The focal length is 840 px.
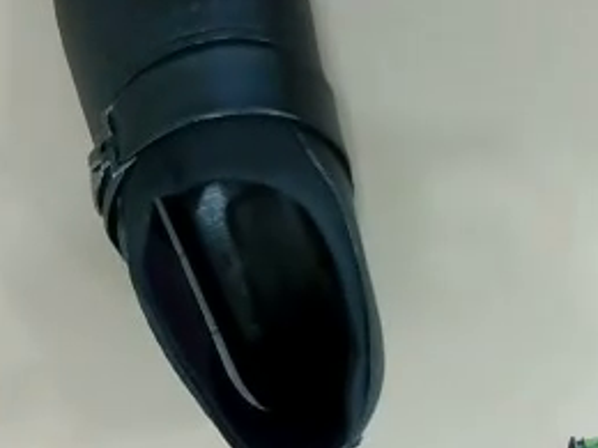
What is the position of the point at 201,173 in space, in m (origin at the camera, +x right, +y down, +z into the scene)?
(-0.025, -0.013, 0.214)

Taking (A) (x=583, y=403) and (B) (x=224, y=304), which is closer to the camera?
(B) (x=224, y=304)

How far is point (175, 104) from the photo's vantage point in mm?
222

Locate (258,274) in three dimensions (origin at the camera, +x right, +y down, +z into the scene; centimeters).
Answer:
(-1.1, 1.4, 22.6)

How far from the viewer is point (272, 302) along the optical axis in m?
0.228

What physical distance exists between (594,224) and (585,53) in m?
0.066

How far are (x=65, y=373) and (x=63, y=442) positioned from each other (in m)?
0.036

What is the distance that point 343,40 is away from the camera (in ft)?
0.965

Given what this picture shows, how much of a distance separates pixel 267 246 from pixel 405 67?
0.107 meters

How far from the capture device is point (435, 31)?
0.292 m

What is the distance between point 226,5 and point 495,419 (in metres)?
0.207

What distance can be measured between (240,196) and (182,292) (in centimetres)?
3.2

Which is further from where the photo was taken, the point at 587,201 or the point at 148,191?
the point at 587,201

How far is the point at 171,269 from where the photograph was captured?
225 mm

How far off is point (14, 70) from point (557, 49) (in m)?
0.203

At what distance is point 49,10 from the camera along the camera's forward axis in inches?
11.62

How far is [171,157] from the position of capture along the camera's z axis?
0.713 ft

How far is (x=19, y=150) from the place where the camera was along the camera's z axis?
313mm

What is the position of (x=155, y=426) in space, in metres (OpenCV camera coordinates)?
(-0.061, 0.087, 0.349)

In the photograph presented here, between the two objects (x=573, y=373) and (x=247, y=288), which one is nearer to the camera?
(x=247, y=288)

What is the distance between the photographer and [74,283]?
0.329 meters
